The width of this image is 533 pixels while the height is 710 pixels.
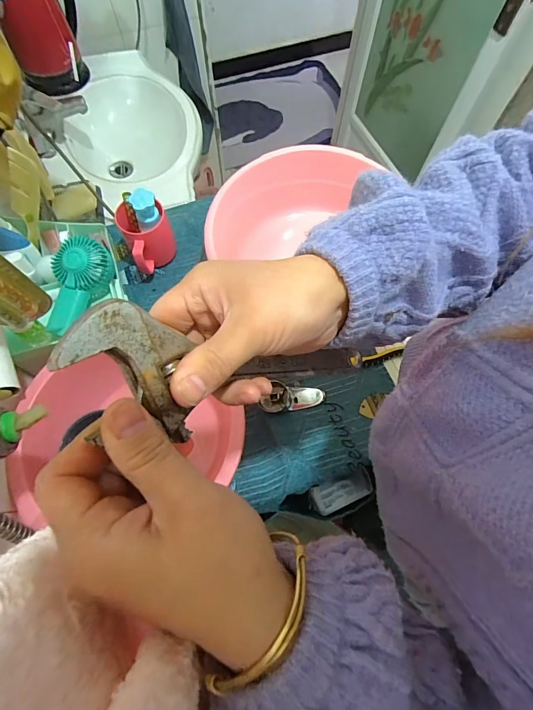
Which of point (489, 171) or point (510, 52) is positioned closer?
point (489, 171)

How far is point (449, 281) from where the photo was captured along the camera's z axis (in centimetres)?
23.2

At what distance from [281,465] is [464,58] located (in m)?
1.29

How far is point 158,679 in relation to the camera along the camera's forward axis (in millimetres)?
116

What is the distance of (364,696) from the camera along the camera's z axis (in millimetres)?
135

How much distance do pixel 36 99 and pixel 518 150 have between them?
0.94 meters

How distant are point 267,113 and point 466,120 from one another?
51.13 inches

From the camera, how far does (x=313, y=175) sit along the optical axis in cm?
62.6

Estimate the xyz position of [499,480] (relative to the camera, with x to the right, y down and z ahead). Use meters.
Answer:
(0.118, 0.064, 0.179)

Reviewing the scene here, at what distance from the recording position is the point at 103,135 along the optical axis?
909 millimetres

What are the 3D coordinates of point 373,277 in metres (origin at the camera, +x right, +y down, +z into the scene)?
(0.059, -0.043, 0.195)

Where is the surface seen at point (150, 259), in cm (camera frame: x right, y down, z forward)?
(-20.9, -17.1, 63.2)

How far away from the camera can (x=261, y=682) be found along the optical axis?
5.28 inches

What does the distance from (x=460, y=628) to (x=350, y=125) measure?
1.69 m

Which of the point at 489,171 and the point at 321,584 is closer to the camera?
the point at 321,584

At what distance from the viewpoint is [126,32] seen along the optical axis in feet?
3.27

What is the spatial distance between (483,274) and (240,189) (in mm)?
485

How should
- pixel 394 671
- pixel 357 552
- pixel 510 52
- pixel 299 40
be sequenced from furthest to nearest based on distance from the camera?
pixel 299 40
pixel 510 52
pixel 357 552
pixel 394 671

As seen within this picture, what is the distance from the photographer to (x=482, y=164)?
0.725 ft

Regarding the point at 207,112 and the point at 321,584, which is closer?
the point at 321,584

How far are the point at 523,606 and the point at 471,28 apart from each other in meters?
1.39

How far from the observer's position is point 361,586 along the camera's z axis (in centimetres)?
16.5

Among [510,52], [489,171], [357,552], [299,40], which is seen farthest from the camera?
[299,40]
